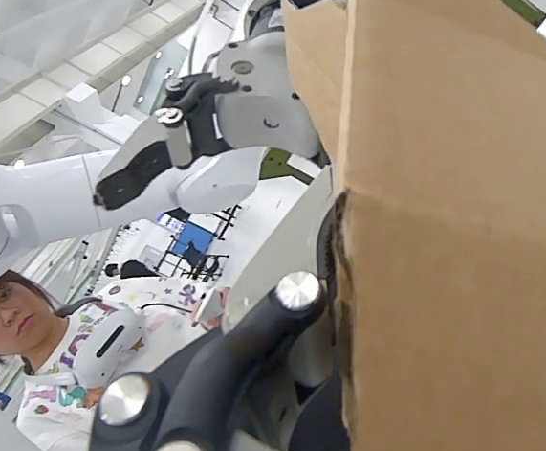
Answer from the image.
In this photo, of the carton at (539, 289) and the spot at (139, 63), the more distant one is the spot at (139, 63).
